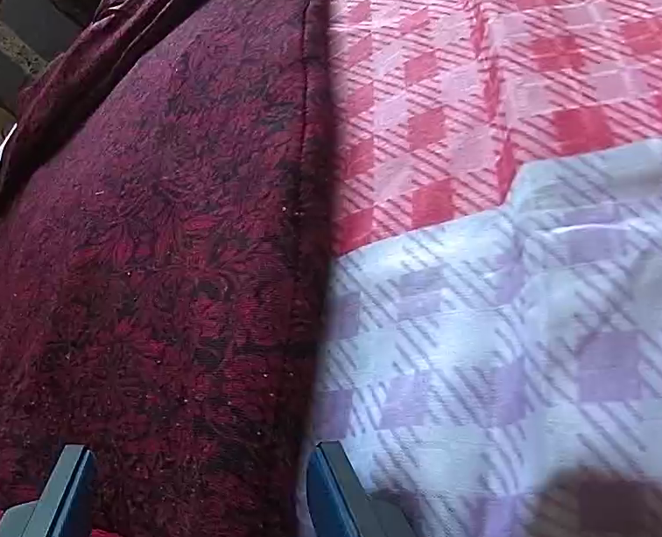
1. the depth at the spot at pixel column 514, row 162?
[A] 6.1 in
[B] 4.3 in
[B]
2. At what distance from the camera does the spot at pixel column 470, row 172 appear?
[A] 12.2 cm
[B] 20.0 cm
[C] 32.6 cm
[A]
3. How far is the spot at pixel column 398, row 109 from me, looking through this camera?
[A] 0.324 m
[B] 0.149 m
[B]
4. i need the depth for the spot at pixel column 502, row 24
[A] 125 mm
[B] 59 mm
[A]
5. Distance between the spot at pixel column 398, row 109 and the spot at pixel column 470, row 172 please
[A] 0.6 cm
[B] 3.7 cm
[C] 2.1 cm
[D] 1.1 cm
[B]
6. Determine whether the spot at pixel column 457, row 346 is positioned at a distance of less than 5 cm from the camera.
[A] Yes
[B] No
[B]
